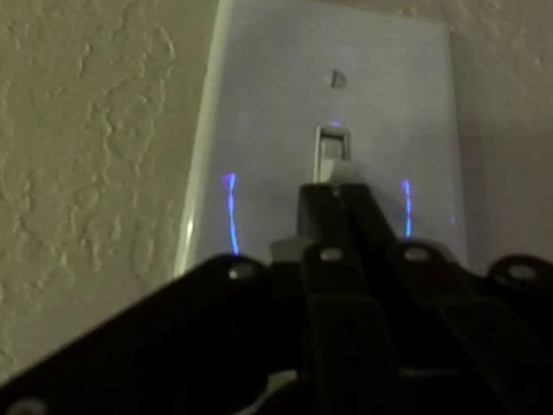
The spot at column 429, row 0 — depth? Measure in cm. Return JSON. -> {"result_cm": 23.0}
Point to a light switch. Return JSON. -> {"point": [334, 104]}
